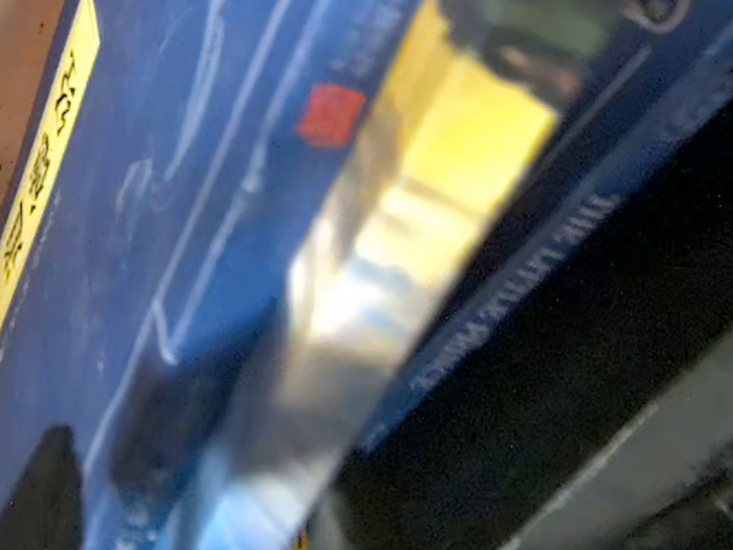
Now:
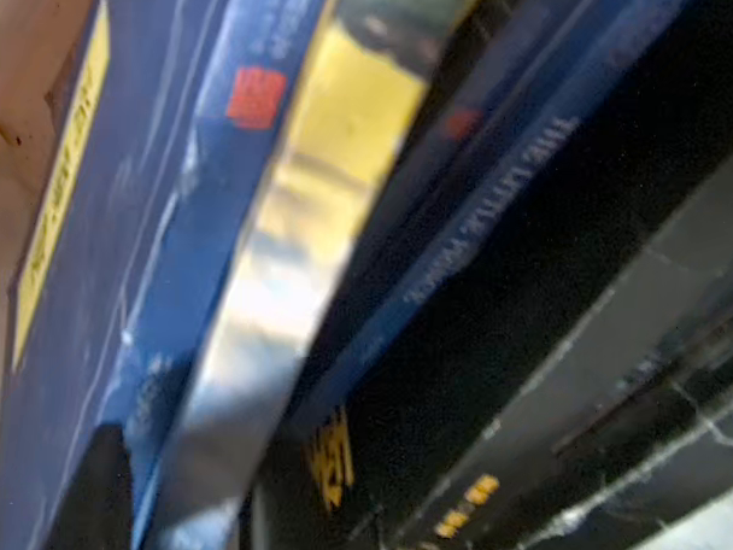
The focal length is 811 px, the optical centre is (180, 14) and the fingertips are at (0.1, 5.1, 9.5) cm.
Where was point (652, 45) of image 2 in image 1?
[711, 119]
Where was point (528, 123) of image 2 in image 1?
[562, 199]
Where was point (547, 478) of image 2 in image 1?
out of view
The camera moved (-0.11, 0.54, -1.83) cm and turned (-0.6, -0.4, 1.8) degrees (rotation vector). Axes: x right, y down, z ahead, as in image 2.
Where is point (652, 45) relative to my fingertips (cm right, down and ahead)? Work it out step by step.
In image 1: (711, 119)
Lens distortion: small
Without the rotation = (711, 119) rotated by (0.6, 0.4, -1.8) degrees = (721, 94)
Disparity in x = 721 − 652 = 69 px
Pixels from centre = 721 − 180 = 541 px
Depth = (focal length × move right − pixels from centre × move ahead) ÷ disparity = (811 × (-0.11) − 541 × (-1.83)) ÷ 69 = (-89.21 − (-990.03)) ÷ 69 = 900.82 ÷ 69 = 13.1 cm
Right of the camera = (x − centre x) × depth ÷ focal length = (652 − 180) × 13.1 ÷ 811 = 7.6 cm
Down from the camera = (y − centre y) × depth ÷ focal length = (45 − 14) × 13.1 ÷ 811 = 0.5 cm
Offset = (right, down, depth) − fingertips = (7.6, 0.5, 13.1) − (0.1, 5.1, 9.5) = (7.5, -4.6, 3.6) cm
Between the fingers? no
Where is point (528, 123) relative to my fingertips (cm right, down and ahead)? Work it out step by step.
In image 1: (562, 199)
Lens distortion: small
Without the rotation = (562, 199) rotated by (0.6, 0.4, -1.8) degrees = (574, 179)
Disparity in y = 179 − 123 = 56 px
Pixels from centre = 179 − 14 = 165 px
Depth = (focal length × move down − pixels from centre × move ahead) ÷ disparity = (811 × 0.54 − 165 × (-1.83)) ÷ 56 = (437.94 − (-301.95)) ÷ 56 = 739.89 ÷ 56 = 13.2 cm
Right of the camera = (x − centre x) × depth ÷ focal length = (528 − 180) × 13.2 ÷ 811 = 5.7 cm
Down from the camera = (y − centre y) × depth ÷ focal length = (123 − 14) × 13.2 ÷ 811 = 1.8 cm
Offset = (right, down, depth) − fingertips = (5.7, 1.8, 13.2) − (0.1, 5.1, 9.5) = (5.6, -3.3, 3.7) cm
Between the fingers? no
